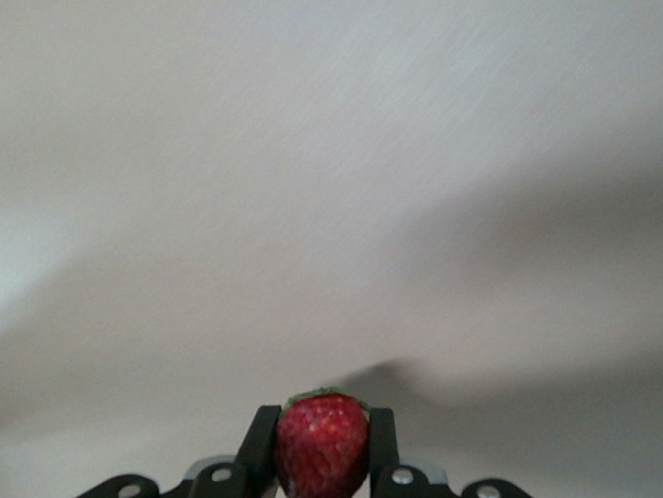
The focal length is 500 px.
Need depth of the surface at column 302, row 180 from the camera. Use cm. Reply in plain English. Relative to the camera, the surface at column 302, row 180 sits at a depth of 17.2 cm.
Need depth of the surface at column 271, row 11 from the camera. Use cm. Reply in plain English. Relative to the camera, the surface at column 271, row 11 sits at a depth of 16.5 cm.
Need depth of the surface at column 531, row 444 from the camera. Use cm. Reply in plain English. Relative to the camera, the surface at column 531, row 444 sits at a depth of 15.9 cm.
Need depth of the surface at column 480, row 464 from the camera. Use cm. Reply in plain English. Relative to the camera, the surface at column 480, row 464 sits at a depth of 16.7 cm.
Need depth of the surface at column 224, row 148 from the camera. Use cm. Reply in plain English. Relative to the camera, the surface at column 224, row 148 sits at a depth of 18.3 cm.
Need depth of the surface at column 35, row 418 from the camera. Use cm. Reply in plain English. Relative to the camera, the surface at column 35, row 418 sits at a depth of 25.6 cm.
